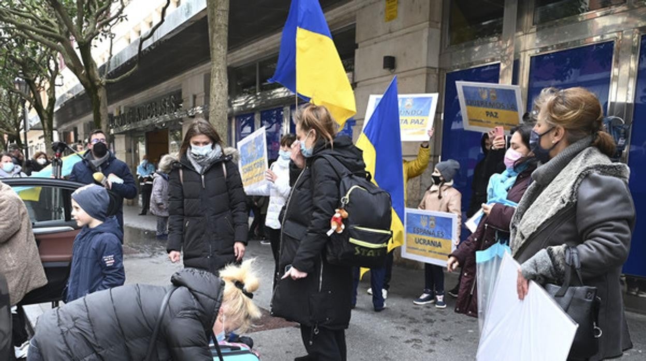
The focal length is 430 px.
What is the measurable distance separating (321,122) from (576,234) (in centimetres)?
148

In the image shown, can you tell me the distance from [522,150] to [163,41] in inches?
396

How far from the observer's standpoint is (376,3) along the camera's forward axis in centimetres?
709

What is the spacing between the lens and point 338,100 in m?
3.84

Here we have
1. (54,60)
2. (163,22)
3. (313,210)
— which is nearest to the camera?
(313,210)

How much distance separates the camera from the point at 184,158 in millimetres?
3305

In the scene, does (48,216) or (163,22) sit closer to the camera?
(48,216)

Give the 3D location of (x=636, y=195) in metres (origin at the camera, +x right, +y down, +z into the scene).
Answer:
(3.22, 0.15, 4.44)

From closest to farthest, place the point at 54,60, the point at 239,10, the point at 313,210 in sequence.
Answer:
the point at 313,210 → the point at 239,10 → the point at 54,60

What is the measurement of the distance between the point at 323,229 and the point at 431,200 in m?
2.52

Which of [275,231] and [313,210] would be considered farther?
[275,231]

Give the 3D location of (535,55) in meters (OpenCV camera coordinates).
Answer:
(2.65, -1.57, 5.38)

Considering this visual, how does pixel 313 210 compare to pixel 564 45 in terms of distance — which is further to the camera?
pixel 564 45

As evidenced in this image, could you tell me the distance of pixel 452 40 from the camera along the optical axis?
6.44 meters

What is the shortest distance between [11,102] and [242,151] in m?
24.7

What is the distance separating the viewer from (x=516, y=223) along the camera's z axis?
2.07m

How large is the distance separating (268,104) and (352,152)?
7.92 meters

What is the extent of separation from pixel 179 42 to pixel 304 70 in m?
8.24

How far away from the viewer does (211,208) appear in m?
3.30

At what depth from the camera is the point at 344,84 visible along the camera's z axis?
389 centimetres

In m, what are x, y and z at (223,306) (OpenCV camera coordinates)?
(-0.43, 0.55, 1.87)

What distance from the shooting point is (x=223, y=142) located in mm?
4359

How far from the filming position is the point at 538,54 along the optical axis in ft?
17.5
